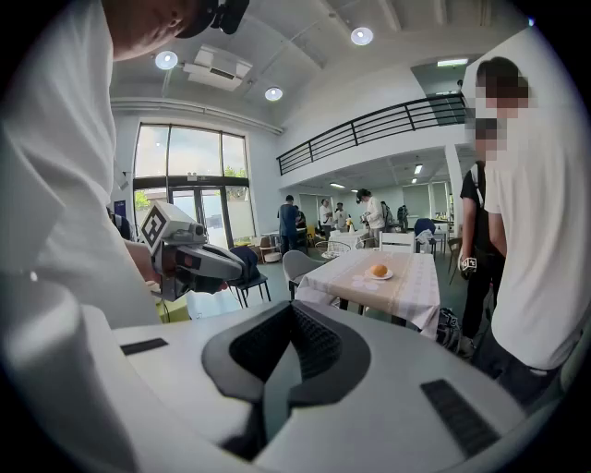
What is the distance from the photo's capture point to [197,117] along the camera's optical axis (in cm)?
289.6

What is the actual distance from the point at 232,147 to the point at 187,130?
1.554 m

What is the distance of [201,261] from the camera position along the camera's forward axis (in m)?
0.167

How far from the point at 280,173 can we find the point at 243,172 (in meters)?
1.508

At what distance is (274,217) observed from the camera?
5084 mm

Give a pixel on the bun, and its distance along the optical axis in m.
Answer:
(379, 271), 0.654 m

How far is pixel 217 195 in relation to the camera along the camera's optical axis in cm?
384.3

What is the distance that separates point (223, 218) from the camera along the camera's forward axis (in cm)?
396.9

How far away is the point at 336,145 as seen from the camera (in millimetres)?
3633

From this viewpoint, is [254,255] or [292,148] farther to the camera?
[292,148]

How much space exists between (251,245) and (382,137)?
456.1 centimetres

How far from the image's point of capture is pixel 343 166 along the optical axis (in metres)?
3.520

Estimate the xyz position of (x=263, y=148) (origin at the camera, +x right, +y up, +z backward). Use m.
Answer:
(-1.236, 3.225, -4.742)

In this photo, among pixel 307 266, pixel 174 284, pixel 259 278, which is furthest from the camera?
pixel 259 278

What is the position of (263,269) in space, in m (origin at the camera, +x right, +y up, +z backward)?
(-0.798, -0.893, -3.301)

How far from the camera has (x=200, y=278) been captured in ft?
0.633

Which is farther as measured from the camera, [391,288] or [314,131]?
[314,131]

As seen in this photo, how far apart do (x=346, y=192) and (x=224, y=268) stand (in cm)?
742.0
